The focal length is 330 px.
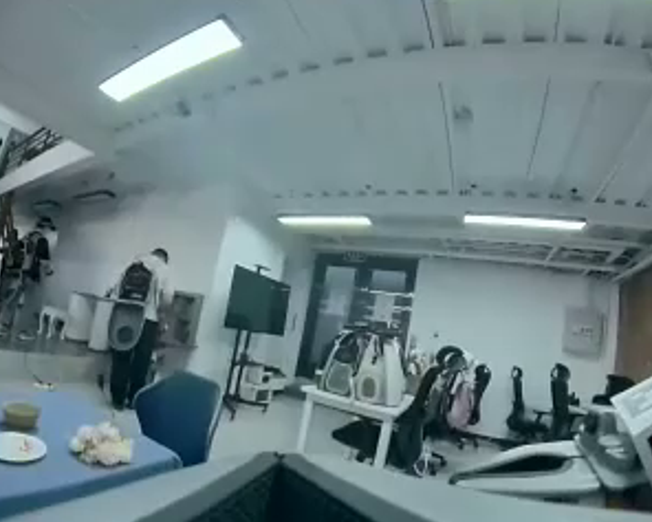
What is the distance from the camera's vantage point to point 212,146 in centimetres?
332.9

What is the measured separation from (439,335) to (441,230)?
1.560m

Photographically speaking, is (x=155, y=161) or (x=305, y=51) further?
(x=155, y=161)

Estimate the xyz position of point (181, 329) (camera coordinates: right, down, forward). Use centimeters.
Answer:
(-162.7, 76.9, 347.4)

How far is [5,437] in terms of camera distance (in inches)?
19.90

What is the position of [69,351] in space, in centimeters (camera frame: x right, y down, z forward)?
(-298.3, 102.8, 309.8)

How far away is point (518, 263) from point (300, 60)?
13.601ft

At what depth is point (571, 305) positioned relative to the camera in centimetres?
425.6

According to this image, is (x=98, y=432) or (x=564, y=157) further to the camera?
(x=564, y=157)

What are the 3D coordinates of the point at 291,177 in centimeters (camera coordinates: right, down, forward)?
(-38.9, -99.2, 387.4)

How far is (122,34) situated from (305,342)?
471.7 centimetres

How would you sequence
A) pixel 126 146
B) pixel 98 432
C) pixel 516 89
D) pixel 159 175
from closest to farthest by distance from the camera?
1. pixel 98 432
2. pixel 516 89
3. pixel 126 146
4. pixel 159 175

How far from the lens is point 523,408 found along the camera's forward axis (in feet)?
12.578

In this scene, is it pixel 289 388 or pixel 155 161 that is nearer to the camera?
pixel 155 161

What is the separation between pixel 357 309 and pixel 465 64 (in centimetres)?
396.5

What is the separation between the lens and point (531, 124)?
231.1 centimetres

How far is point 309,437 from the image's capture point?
117.52 inches

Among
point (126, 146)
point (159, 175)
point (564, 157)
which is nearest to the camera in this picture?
point (564, 157)

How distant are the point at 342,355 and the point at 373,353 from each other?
181mm

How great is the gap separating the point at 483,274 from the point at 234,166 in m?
3.760

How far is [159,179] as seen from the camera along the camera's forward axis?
4.215 meters

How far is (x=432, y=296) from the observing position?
493.3 centimetres

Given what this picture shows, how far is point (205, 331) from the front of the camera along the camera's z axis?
3.515 meters
